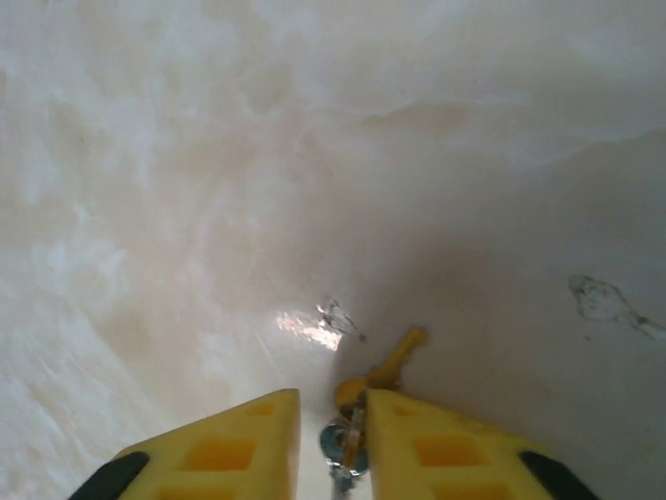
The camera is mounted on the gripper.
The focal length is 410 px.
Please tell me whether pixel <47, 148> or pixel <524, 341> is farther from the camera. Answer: It's pixel <47, 148>.
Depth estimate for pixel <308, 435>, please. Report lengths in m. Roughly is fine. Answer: Somewhere near 0.10m.
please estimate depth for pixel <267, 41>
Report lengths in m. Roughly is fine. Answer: Close to 0.09m.
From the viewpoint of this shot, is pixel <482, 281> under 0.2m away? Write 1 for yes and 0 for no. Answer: 1
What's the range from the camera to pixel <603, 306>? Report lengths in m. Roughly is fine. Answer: 0.07m from the camera.
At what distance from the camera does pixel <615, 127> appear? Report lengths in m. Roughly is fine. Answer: Somewhere near 0.07m.
